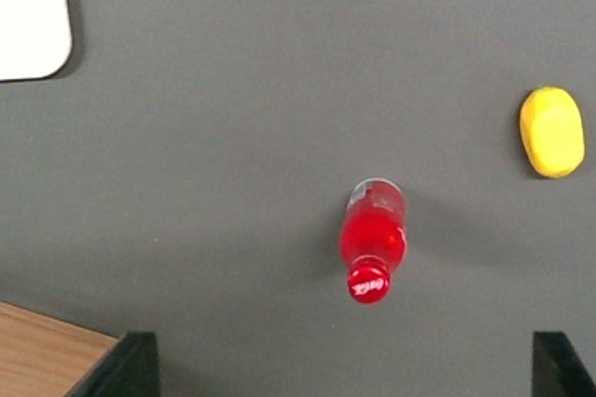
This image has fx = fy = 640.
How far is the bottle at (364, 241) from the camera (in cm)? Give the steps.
Real span ≈ 5.0 cm
Edge pixels: (339, 241), (405, 241)
Span in pixels = 405 − 339 = 66 px
Distance from the camera = focal length × real span / span in pixels = 640 × 5.0 / 66 = 48.5 cm
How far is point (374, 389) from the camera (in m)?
0.629
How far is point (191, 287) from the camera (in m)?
0.616
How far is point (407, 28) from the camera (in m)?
0.575
